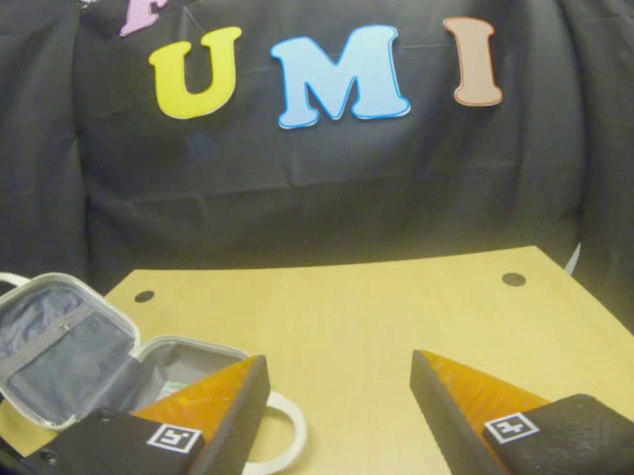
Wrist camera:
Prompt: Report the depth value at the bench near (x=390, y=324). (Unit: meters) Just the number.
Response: 0.49

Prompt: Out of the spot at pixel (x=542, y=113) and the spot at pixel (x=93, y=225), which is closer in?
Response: spot at pixel (x=542, y=113)

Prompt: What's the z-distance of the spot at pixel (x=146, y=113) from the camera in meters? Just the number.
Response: 0.75

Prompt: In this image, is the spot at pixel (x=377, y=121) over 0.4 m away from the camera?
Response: yep

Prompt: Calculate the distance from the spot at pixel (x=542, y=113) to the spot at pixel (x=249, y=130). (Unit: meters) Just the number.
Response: 0.80

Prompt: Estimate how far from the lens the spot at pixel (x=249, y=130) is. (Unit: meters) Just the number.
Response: 0.74

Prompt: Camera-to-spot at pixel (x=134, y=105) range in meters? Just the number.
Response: 0.74

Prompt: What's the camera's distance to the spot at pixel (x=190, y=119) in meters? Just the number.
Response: 0.74

